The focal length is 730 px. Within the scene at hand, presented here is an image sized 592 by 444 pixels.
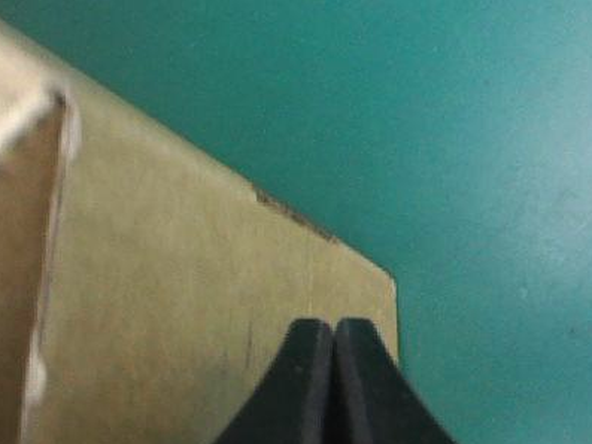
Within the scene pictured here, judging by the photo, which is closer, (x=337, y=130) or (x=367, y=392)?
(x=367, y=392)

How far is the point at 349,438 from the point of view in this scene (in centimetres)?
8.9

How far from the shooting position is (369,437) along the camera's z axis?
8.5 cm

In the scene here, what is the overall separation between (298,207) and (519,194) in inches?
3.28

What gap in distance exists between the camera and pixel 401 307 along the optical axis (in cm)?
26.3

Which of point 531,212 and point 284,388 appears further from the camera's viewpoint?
point 531,212

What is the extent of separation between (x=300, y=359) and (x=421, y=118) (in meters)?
0.18

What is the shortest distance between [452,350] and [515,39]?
11.0 centimetres

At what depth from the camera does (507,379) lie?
0.24 metres

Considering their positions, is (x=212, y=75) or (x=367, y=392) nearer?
(x=367, y=392)

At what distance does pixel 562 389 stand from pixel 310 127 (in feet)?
0.42

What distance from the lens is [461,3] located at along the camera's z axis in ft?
0.86

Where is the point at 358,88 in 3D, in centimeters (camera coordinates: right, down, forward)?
(2.4, -5.1, 27.7)

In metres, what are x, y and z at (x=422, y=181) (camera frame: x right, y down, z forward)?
(0.046, -0.015, 0.263)

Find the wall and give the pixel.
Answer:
[163,304]

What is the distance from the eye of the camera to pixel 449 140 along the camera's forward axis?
26.0 cm

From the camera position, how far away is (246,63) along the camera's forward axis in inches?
11.81

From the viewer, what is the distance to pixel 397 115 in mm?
270
